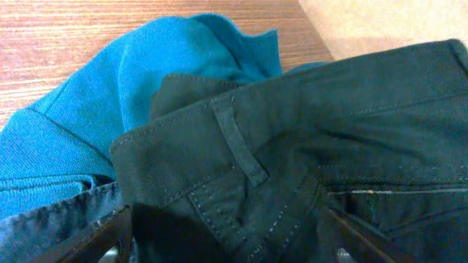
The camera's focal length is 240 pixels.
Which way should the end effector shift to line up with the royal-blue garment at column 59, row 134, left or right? left
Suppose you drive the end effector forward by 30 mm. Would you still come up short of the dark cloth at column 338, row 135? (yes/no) yes
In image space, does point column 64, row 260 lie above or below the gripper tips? below
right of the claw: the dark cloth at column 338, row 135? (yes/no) yes
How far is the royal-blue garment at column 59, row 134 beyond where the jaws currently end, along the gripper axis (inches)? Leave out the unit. 2.0
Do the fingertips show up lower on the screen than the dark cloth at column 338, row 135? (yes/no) yes
